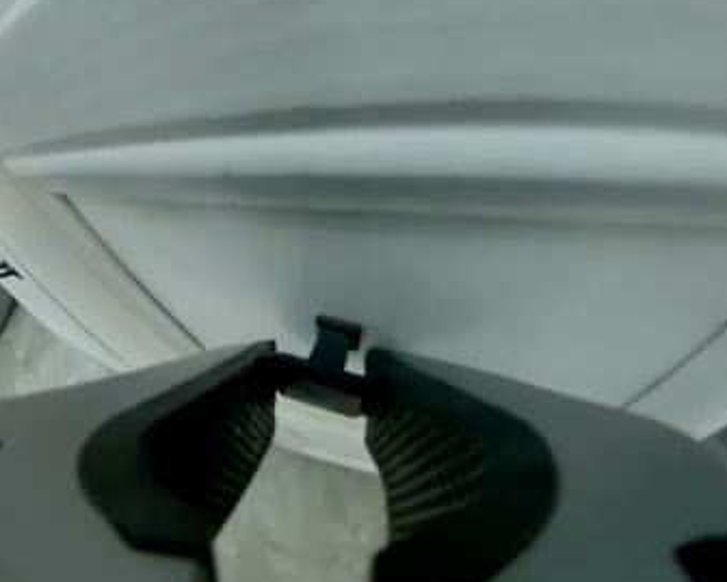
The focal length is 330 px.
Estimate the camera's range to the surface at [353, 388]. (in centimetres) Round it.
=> About 11 centimetres.
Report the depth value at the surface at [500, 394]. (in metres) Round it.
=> About 0.08 metres.
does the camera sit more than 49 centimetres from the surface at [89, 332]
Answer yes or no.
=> No.
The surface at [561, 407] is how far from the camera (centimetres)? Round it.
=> About 7 centimetres.
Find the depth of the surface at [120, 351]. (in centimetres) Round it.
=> About 32 centimetres.
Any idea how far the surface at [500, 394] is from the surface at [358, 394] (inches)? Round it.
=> About 2 inches.
